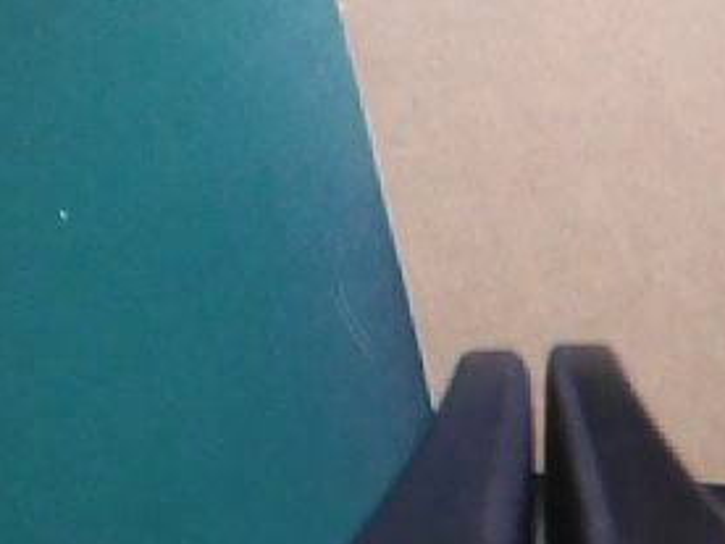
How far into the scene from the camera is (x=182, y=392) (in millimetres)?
340

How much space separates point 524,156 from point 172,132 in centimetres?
13.4

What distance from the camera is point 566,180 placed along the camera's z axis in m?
0.253

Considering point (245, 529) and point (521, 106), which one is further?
point (245, 529)

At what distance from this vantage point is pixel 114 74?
1.203 ft

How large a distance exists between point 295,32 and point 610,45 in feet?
0.430

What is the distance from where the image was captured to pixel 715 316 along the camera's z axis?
242mm

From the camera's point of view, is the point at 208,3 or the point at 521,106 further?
the point at 208,3

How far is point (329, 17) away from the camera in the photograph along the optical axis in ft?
1.191

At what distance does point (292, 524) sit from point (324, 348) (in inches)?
1.67

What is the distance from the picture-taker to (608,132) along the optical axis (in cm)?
25.1

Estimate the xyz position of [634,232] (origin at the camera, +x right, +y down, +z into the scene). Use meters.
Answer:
(0.052, -0.007, 0.248)

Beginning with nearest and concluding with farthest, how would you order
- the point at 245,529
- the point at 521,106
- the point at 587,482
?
the point at 587,482 < the point at 521,106 < the point at 245,529

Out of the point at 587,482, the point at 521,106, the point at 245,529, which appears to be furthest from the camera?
the point at 245,529

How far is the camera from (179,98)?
36.2 centimetres

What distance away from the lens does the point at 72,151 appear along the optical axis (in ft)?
1.189

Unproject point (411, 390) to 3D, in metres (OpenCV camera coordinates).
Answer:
(0.012, 0.029, 0.331)

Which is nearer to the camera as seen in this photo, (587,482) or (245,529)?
(587,482)

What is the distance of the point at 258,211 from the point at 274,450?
6.2 centimetres

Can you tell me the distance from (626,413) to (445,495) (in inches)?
0.72

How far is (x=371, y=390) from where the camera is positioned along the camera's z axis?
33.3 centimetres

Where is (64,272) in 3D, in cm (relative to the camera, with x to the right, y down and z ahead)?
(-7.6, -0.1, 35.3)
